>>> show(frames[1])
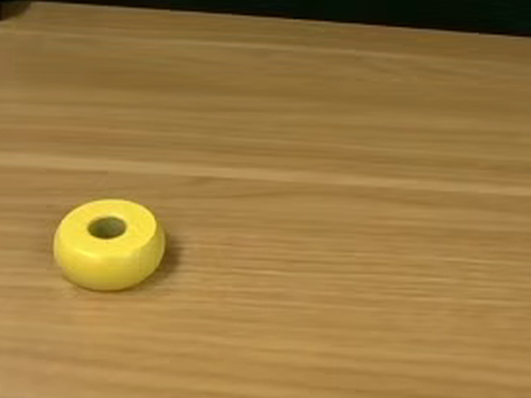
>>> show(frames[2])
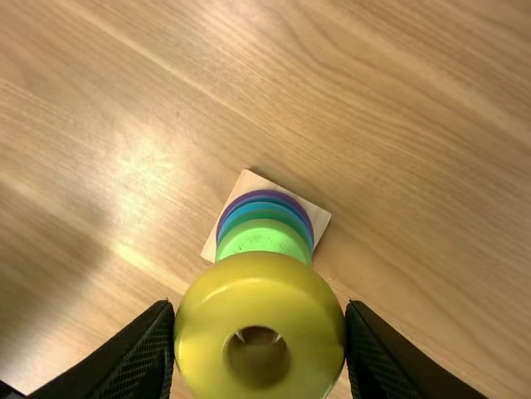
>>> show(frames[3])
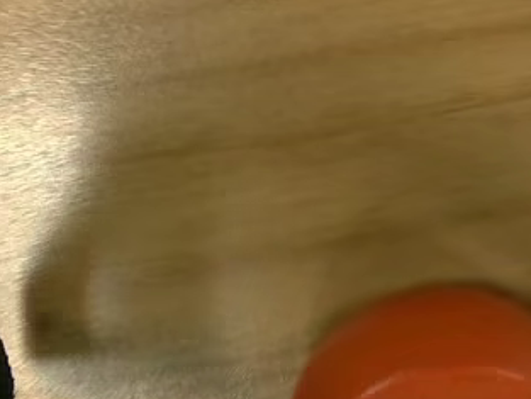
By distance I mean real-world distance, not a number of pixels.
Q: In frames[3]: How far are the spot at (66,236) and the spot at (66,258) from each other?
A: 4 mm
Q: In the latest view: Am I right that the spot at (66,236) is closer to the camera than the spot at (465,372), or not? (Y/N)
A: N
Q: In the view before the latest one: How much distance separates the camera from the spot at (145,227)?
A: 293 mm
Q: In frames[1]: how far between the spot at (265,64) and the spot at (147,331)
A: 269 mm
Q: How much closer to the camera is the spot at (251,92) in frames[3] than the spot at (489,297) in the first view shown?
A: 253 mm
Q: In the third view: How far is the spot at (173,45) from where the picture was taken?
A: 90 mm
